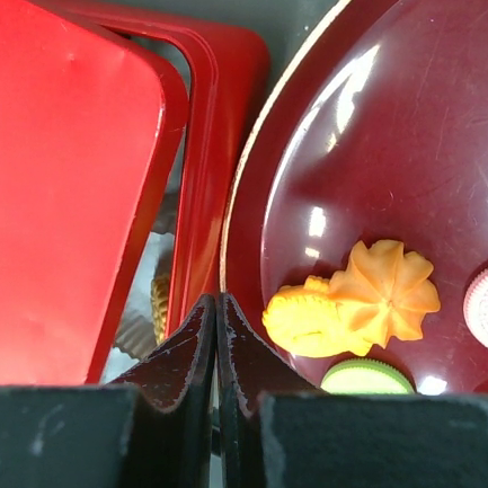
Aligning the TCP with the orange flower cookie at (386, 295) requires a shift to the right.
Measured from the fingertips, the red box at (218, 81) is 7.0 cm away.
The axial distance from the jaws to the orange flower cookie at (386, 295) is 1.4 cm.
